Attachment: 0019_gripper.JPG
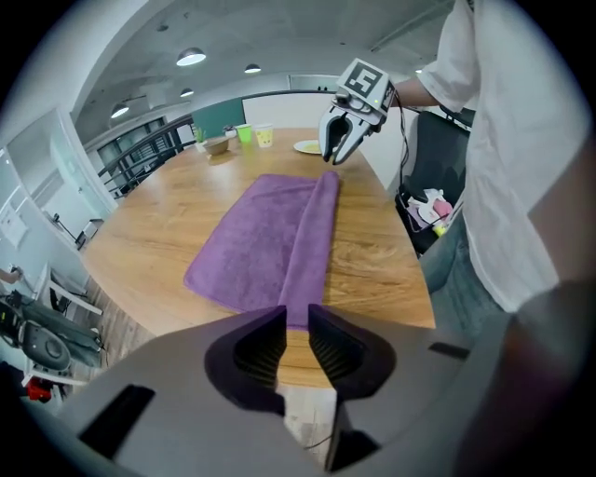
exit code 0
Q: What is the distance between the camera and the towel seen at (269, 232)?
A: 8.5 in
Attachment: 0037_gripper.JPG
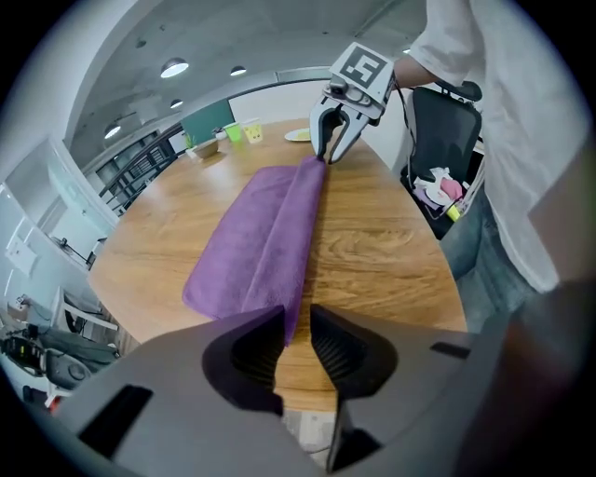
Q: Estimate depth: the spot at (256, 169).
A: 12.1 in
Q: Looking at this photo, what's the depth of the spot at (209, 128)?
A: 27.4 in
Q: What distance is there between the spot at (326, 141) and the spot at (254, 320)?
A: 11.5 in
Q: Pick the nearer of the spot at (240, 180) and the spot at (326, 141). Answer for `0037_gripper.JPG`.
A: The spot at (326, 141)
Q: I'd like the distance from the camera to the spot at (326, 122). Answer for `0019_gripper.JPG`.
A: 9.1 in
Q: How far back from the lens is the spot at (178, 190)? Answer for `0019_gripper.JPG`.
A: 13.1 in
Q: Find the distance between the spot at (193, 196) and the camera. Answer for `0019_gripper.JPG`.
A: 11.9 in
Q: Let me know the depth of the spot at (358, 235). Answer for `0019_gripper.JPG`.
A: 8.3 in
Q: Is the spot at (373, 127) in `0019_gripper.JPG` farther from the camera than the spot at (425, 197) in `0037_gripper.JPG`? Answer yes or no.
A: No
